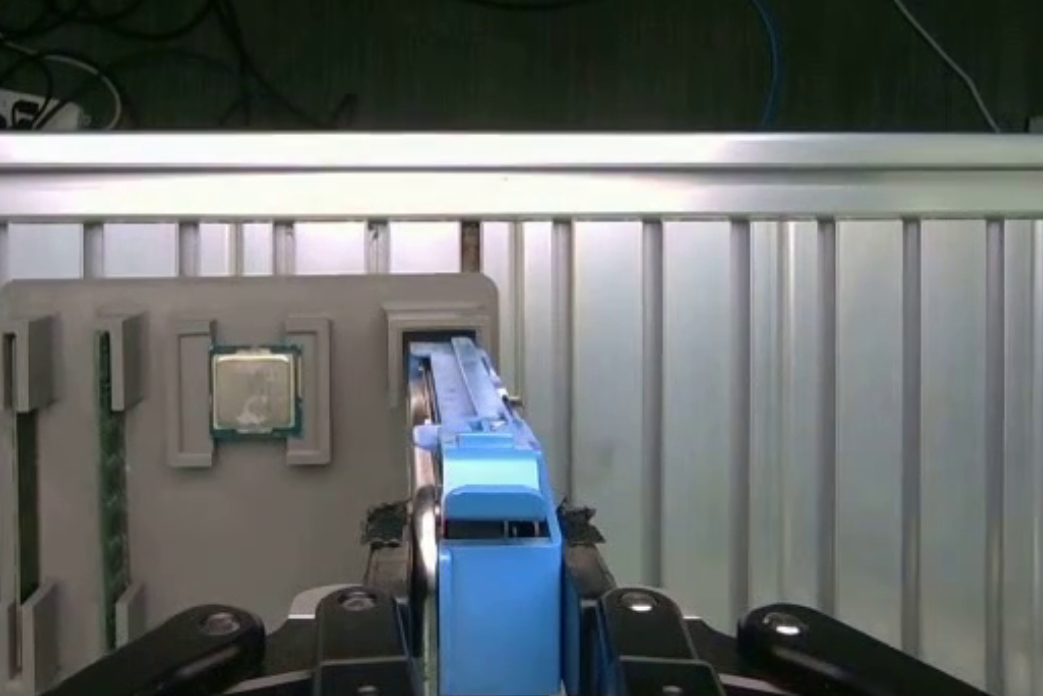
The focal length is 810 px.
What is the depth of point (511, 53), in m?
1.184
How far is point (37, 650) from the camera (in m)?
0.306
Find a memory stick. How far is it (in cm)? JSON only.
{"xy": [106, 469], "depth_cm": 30.7}
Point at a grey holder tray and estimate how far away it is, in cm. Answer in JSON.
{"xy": [70, 316], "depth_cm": 32.1}
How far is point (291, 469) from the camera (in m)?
0.329
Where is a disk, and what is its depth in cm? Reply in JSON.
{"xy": [470, 438], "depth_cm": 15.2}
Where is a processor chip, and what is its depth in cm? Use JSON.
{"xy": [253, 389], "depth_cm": 31.8}
